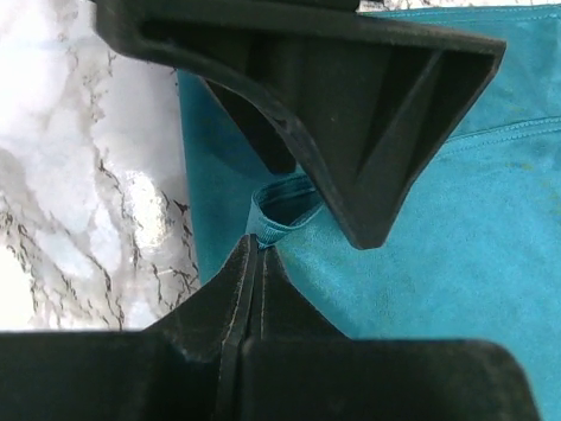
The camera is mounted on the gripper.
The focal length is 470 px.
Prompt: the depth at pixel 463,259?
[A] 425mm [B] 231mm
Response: [B]

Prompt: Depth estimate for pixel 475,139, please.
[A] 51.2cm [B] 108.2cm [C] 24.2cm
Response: [C]

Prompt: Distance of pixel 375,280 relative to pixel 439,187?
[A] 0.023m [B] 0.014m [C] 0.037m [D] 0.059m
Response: [D]

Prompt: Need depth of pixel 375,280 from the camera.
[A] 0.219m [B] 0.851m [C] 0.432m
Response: [A]

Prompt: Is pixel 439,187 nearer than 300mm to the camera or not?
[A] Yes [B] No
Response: [A]

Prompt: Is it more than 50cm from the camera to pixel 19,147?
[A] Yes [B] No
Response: [B]

